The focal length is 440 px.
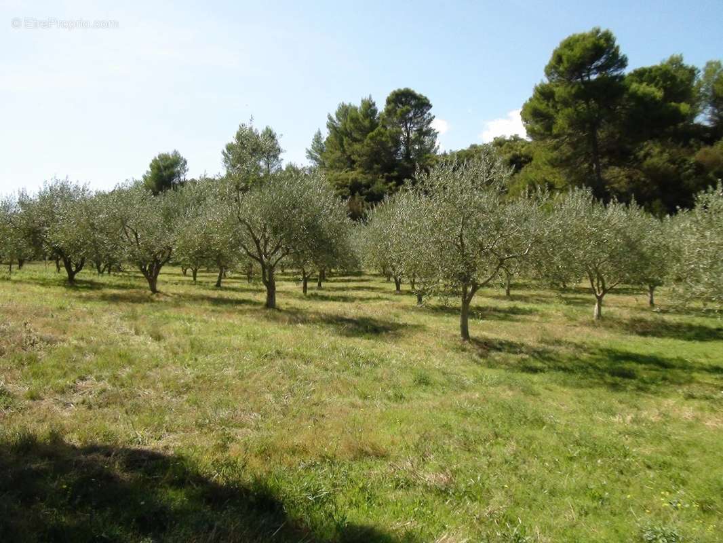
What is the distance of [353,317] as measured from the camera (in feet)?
91.1

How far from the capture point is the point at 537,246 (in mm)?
22469

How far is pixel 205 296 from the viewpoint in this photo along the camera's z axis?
33375 mm

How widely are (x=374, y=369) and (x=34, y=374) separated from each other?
32.5 ft

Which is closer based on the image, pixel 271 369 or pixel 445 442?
pixel 445 442

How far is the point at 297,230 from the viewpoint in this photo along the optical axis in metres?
28.0

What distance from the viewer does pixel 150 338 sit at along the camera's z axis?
15812 mm

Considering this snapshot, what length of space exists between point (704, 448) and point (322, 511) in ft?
35.0

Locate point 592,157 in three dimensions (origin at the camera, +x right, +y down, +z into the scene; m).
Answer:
(31.02, -15.26, 58.69)

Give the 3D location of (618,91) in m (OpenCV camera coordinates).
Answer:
(32.34, -22.54, 54.91)

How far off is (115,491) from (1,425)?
3.43 meters

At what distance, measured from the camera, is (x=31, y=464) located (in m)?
6.43

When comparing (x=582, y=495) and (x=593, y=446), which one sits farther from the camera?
(x=593, y=446)

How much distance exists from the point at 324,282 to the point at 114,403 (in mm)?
47073

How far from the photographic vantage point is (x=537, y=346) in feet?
75.2

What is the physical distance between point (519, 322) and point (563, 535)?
80.6 ft

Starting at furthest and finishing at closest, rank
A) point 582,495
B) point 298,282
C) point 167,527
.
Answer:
point 298,282 > point 582,495 > point 167,527

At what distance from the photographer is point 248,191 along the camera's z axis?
29422 mm

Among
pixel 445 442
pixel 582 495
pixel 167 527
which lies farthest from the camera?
pixel 445 442

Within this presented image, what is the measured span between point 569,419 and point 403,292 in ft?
109

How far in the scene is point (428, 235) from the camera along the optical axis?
22.7 m

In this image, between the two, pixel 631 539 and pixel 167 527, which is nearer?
pixel 167 527

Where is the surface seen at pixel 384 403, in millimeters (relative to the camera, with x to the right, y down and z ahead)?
(643, 3731, 12359)
